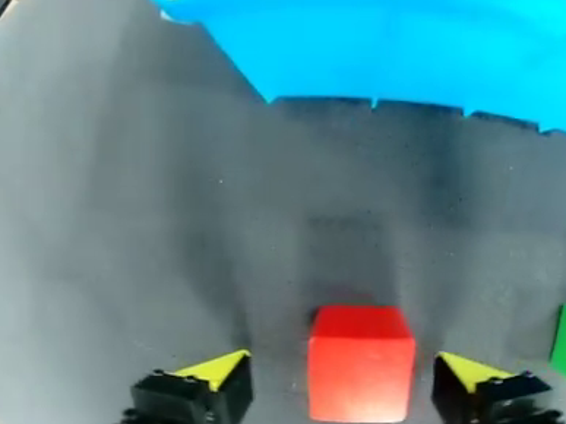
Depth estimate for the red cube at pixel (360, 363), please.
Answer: 7.4 cm
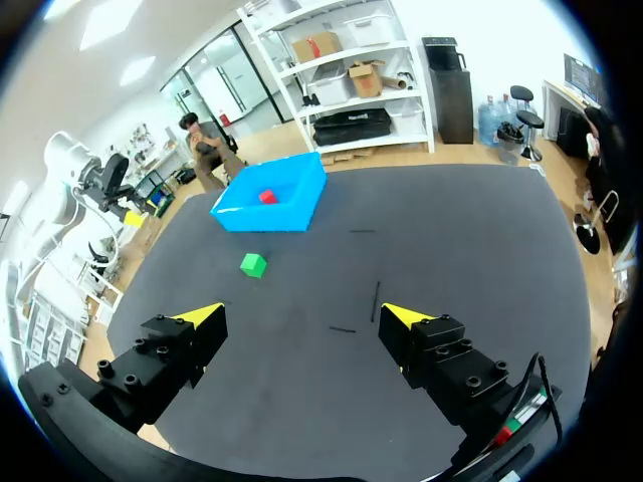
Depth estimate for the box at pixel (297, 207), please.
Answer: 36.1 cm
